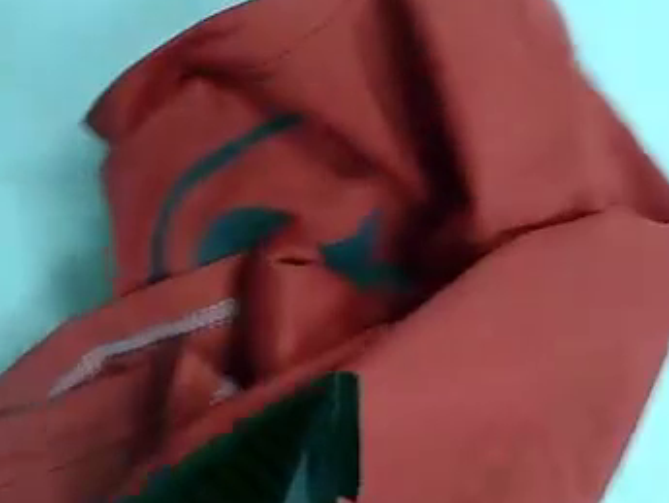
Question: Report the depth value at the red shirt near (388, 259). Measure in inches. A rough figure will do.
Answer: Somewhere near 10in.

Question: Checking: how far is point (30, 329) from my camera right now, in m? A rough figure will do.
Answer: The camera is 0.27m from point (30, 329).

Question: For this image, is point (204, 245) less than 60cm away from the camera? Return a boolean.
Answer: True

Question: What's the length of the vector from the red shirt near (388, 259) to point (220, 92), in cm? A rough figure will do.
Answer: About 7cm.

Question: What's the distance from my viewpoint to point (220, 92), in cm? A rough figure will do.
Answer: Roughly 25cm.

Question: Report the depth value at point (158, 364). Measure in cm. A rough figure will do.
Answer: The depth is 24cm.

